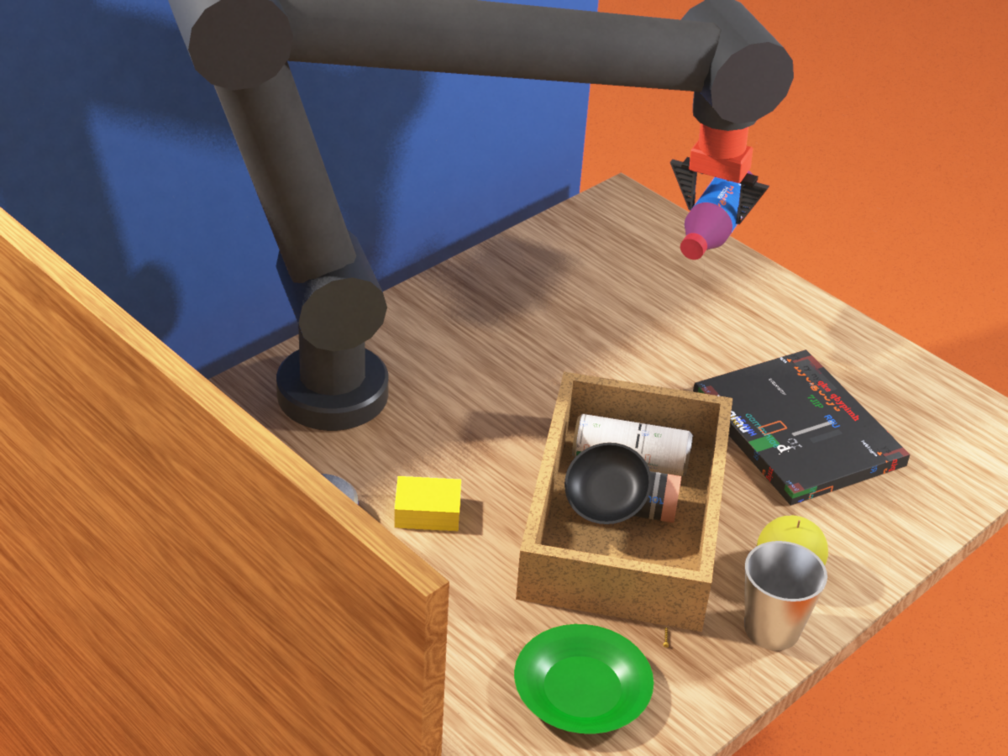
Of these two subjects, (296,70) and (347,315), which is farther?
(296,70)

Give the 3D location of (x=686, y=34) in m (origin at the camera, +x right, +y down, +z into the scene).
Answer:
(0.201, -0.379, 1.777)

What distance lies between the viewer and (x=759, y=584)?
1706 millimetres

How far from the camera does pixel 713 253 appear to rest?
2237 mm

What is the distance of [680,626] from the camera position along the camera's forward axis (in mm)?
1703

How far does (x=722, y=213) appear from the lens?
195.1 centimetres

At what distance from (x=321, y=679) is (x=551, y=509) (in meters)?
0.67

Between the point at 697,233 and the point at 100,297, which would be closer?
the point at 100,297

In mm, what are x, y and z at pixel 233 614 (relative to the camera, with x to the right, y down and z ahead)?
(-211, 185, 1262)

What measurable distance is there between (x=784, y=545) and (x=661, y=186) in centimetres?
201.3

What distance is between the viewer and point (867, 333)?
2.12 m

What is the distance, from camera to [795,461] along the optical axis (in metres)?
1.89

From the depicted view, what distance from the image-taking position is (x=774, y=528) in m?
1.74

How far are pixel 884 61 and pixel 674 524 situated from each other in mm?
2603

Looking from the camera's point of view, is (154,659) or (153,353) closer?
(153,353)

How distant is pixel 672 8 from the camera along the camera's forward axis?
14.004 ft

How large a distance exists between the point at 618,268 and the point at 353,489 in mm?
587
